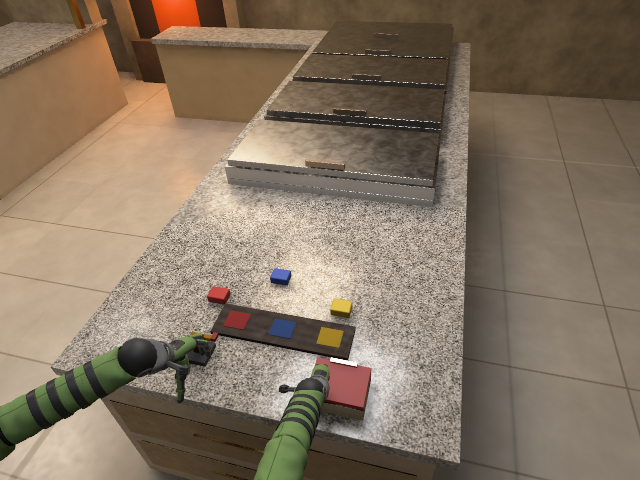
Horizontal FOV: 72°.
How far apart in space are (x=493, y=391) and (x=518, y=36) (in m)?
4.14

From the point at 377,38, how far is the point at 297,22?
2.12m

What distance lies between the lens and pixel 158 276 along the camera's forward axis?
1889 millimetres

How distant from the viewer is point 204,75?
15.776 ft

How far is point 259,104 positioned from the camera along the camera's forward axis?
486.7 centimetres

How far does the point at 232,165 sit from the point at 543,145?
134.32 inches

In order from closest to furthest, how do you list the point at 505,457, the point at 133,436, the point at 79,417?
the point at 133,436, the point at 505,457, the point at 79,417

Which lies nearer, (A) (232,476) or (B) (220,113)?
(A) (232,476)

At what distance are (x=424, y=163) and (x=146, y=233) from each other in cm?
242.9

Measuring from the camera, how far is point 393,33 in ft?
12.00

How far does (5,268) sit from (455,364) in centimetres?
342.9

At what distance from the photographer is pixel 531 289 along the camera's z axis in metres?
2.99

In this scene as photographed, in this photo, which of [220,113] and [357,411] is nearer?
[357,411]

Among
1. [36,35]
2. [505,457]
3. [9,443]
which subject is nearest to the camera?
[9,443]

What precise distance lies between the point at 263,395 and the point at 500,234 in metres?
2.58

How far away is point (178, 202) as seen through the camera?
3.94 metres

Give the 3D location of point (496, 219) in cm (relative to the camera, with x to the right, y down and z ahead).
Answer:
(141.4, -16.4, 355.8)

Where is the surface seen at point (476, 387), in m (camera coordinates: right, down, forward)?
(0.869, 0.819, 2.466)

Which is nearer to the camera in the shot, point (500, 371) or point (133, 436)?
point (133, 436)

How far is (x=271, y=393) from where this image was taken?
1.45m

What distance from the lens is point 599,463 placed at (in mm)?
2137

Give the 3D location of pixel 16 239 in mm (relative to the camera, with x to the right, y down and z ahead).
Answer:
(-2494, -4, 3649)

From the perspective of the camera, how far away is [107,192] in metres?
4.11
